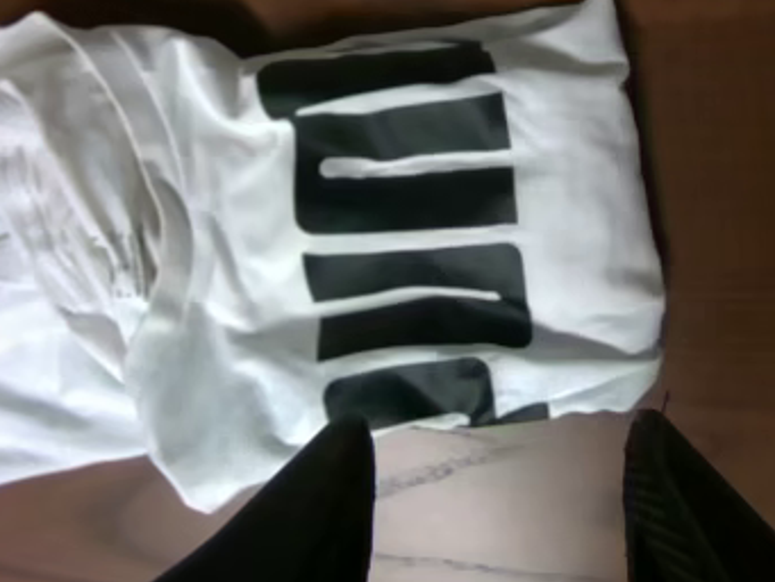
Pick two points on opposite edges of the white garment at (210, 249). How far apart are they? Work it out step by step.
Real span ≈ 17.4 cm
Opposite edges: (196, 40), (227, 498)
Apparent span = √((227 − 196)² + (498 − 40)²) = 459 px
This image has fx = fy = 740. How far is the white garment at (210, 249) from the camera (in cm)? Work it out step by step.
Depth = focal length × real span / apparent span = 740 × 17.4 / 459 = 28.1 cm
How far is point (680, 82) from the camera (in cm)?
30.3
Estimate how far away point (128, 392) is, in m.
0.278
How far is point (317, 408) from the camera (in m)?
0.282
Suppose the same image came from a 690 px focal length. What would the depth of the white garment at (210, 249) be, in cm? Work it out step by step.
Depth = focal length × real span / apparent span = 690 × 17.4 / 459 = 26.2 cm
